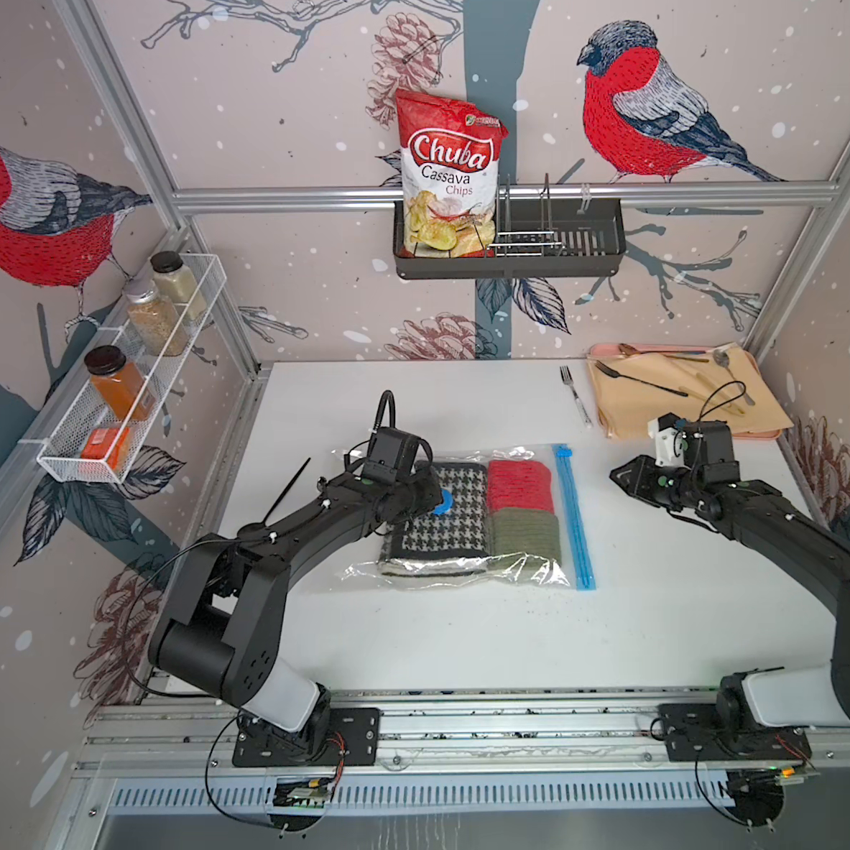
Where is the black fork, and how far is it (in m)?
(673, 391), 1.174 m
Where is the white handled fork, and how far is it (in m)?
(586, 420), 1.114 m
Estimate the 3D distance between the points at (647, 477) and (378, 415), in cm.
42.1
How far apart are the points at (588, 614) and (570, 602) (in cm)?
3.4
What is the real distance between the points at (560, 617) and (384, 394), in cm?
46.6
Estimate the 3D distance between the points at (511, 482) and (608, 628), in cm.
29.2
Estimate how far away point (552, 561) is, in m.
0.881
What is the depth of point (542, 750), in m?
0.735
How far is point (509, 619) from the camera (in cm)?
85.9
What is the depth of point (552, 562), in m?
0.881
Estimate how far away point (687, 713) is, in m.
0.769
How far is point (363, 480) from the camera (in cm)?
69.1
